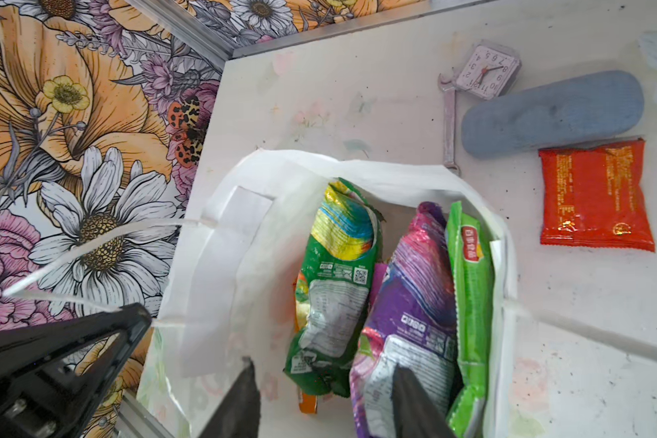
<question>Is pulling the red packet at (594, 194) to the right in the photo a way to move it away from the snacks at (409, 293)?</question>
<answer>Yes</answer>
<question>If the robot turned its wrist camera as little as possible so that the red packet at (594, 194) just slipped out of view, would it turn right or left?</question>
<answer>Left</answer>
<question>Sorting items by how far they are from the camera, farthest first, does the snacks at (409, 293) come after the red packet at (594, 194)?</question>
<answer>Yes</answer>
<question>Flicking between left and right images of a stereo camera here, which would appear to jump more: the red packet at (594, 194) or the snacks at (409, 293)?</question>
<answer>The snacks</answer>
